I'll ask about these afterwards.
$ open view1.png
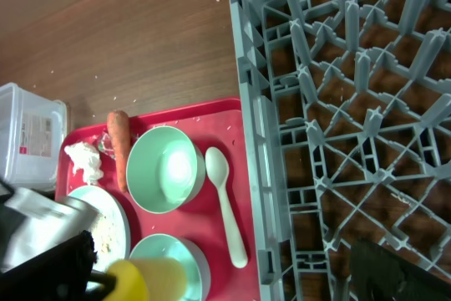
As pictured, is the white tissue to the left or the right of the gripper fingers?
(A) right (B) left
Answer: B
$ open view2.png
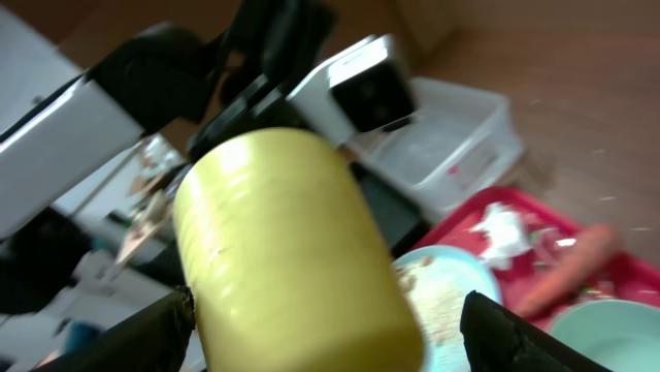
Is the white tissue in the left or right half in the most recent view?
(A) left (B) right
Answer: B
